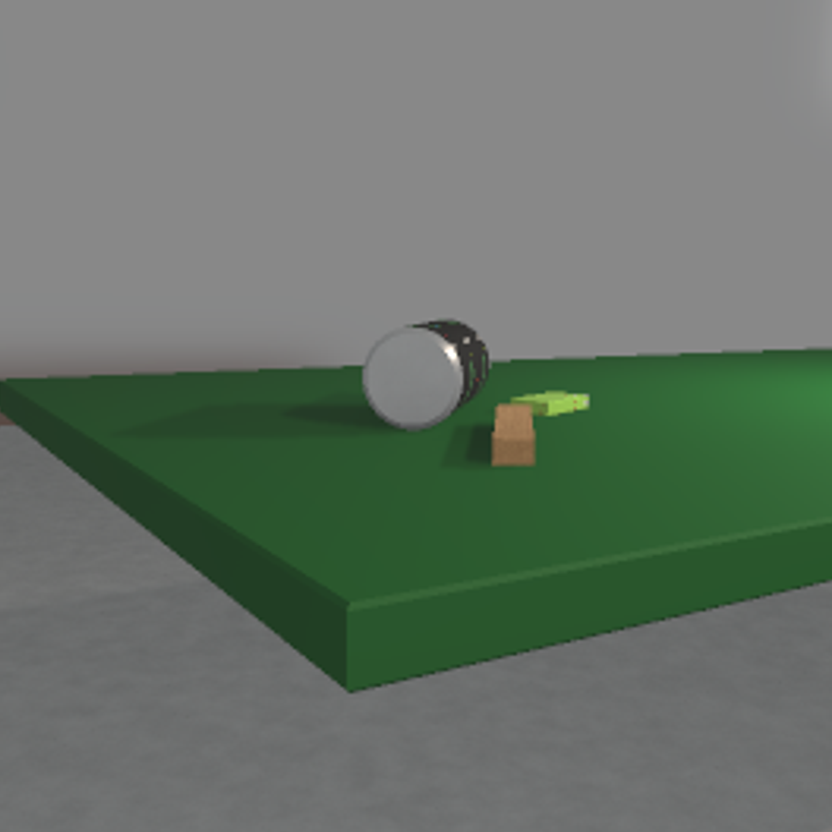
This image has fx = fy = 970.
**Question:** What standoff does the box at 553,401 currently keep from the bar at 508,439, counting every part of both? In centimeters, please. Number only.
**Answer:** 5.1

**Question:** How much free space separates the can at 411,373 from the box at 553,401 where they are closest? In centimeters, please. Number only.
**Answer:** 2.3

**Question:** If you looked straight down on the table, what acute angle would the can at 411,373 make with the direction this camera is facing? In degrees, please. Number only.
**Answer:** 13

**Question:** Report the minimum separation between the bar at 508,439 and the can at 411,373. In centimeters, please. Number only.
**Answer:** 2.1

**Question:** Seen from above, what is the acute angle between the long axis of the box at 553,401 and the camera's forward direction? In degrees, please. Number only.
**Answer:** 39

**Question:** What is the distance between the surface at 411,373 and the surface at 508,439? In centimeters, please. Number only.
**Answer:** 12.4

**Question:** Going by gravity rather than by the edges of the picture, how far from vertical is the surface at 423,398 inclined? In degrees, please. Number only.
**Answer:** 0

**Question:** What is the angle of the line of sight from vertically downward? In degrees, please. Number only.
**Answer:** 82

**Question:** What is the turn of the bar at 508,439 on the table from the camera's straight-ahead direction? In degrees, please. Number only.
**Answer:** 6

